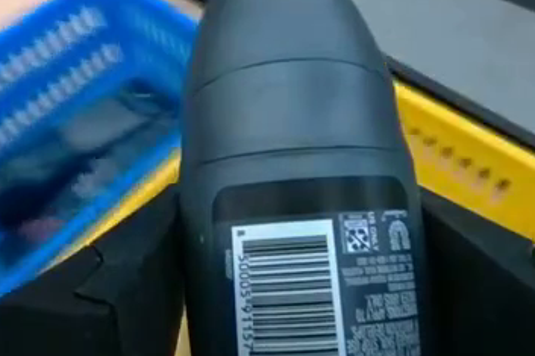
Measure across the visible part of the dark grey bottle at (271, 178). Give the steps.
Real size ≈ 4.0 cm
Opposite edges: (180, 184), (415, 170)
Size in pixels = sqrt((415 - 180)^2 + (184 - 170)^2) = 235 px
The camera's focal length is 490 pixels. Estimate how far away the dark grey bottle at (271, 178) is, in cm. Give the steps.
Distance from the camera = focal length * real size / size in pixels = 490 * 4.0 / 235 = 8.3 cm
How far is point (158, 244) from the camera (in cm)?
7.7
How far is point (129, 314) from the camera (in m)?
0.066
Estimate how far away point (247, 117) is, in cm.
8.1
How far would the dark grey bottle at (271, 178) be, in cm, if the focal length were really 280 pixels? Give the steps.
Distance from the camera = focal length * real size / size in pixels = 280 * 4.0 / 235 = 4.8 cm
